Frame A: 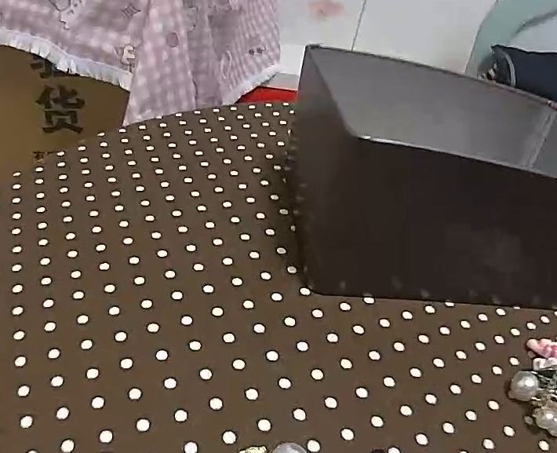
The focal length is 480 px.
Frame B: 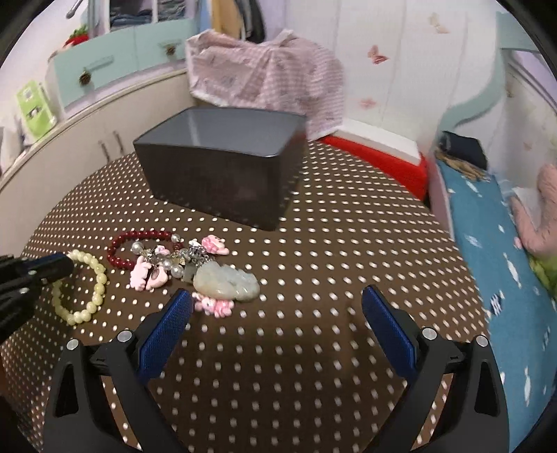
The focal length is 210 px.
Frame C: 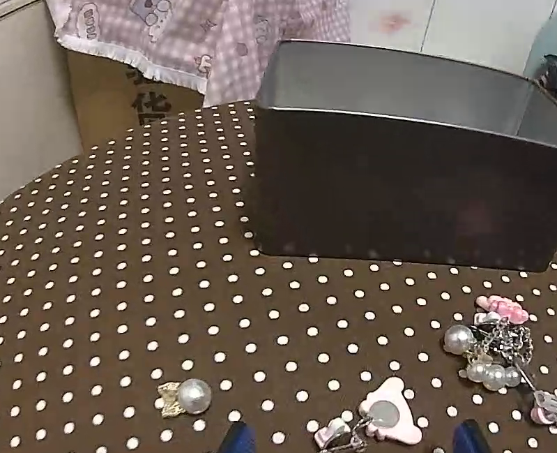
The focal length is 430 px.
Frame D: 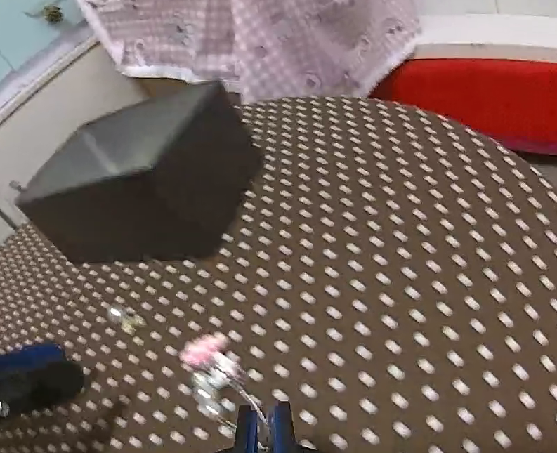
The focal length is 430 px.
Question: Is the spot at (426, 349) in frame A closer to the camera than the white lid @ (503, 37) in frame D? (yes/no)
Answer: Yes

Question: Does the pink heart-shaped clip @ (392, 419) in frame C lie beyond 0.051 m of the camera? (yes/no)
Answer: Yes

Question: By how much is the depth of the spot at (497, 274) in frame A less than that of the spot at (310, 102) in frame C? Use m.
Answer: 0.050

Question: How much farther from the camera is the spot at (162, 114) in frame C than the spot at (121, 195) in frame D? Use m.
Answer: 0.707

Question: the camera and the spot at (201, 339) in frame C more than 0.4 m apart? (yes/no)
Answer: No

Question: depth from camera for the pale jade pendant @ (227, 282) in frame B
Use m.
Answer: 0.133

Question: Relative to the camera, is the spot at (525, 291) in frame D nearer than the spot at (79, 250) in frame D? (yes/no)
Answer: Yes

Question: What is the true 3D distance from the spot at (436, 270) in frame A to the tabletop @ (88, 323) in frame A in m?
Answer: 0.131

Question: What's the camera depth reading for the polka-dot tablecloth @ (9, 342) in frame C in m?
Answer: 0.152

